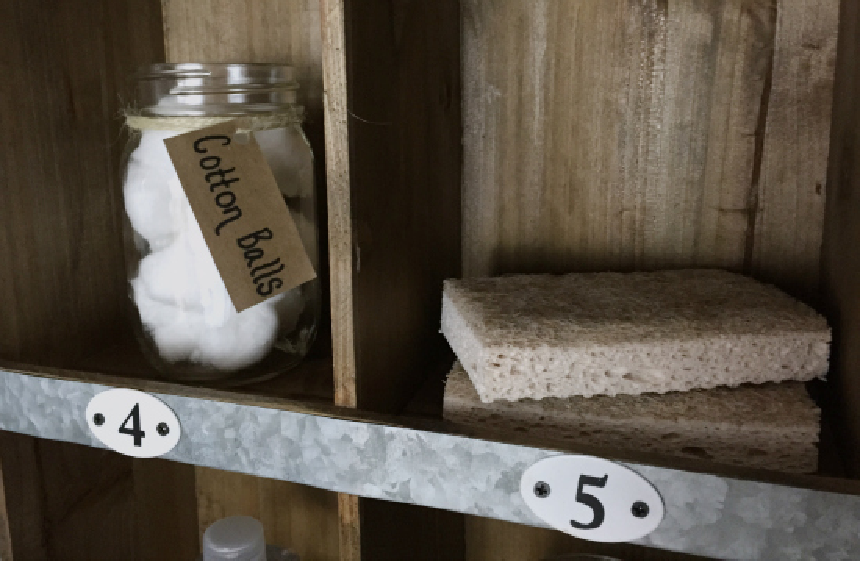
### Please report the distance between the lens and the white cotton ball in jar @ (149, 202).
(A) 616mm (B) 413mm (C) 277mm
B

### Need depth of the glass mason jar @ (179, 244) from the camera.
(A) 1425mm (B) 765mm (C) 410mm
C

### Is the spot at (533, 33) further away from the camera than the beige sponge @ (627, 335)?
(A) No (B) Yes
B

